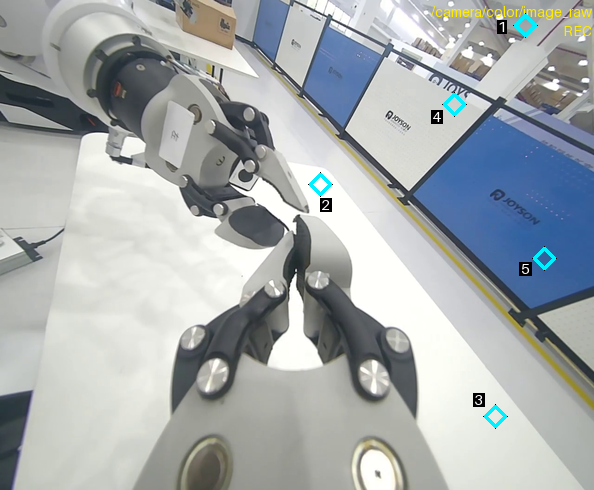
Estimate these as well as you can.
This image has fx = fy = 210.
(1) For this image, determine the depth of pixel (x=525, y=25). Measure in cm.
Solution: 260.6 cm
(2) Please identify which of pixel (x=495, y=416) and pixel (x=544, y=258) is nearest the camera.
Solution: pixel (x=495, y=416)
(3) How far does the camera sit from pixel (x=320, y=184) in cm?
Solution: 54.1 cm
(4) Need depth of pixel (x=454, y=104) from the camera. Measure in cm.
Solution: 188.6 cm
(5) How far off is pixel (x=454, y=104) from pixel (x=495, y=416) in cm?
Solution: 235.2 cm
